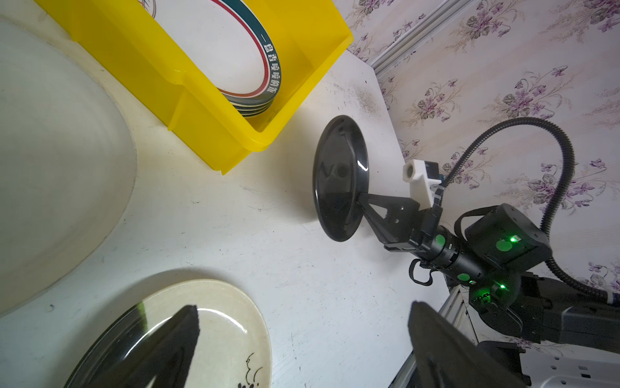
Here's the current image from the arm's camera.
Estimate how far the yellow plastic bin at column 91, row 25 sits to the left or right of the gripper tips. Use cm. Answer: Left by 17.0 cm.
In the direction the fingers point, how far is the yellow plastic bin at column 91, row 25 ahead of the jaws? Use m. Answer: 0.153 m.
